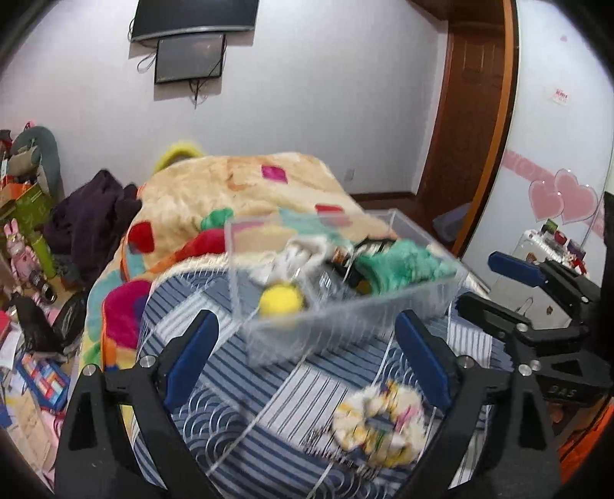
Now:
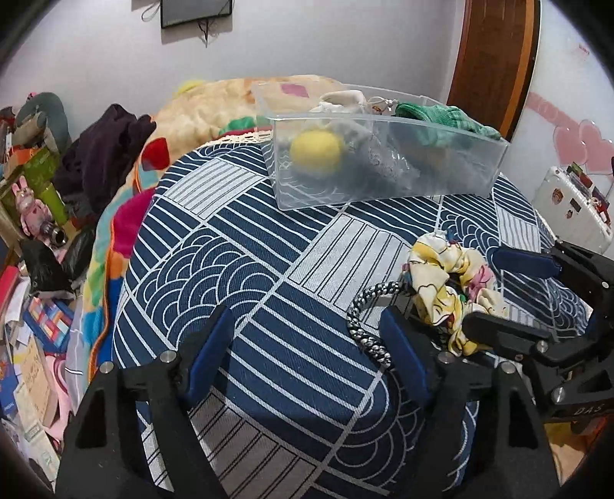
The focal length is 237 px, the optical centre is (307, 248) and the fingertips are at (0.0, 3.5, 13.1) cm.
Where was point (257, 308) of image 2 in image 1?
[237, 441]
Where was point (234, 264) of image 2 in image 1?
[219, 411]
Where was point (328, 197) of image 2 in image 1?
[290, 350]
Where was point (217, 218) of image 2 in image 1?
[203, 370]
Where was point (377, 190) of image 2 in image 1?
[332, 341]
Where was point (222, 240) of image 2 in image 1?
[208, 390]
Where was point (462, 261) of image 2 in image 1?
[388, 405]
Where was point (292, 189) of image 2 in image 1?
[261, 342]
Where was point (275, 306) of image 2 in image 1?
[249, 441]
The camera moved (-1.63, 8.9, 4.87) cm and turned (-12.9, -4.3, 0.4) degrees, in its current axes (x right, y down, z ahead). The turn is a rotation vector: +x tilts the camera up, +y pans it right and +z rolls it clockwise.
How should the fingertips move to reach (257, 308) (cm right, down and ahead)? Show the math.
Match in image 1: (237, 441)
Lens distortion: too large to triangulate
Estimated depth ≈ 12.2 cm
Right of the camera ≈ -2.7 cm
Down from the camera ≈ 3.2 cm
From the fingertips = (right, down, depth) − fingertips = (-2.7, 3.2, 12.2) − (0.0, 3.5, 13.1) = (-2.7, -0.3, -0.9) cm
Between the fingers? maybe
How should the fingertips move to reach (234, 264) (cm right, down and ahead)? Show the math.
Match in image 1: (219, 411)
Lens distortion: too large to triangulate
Estimated depth ≈ 13.8 cm
Right of the camera ≈ -4.4 cm
Down from the camera ≈ 1.0 cm
From the fingertips = (right, down, depth) − fingertips = (-4.4, 1.0, 13.8) − (0.0, 3.5, 13.1) = (-4.4, -2.5, 0.7) cm
Between the fingers? no
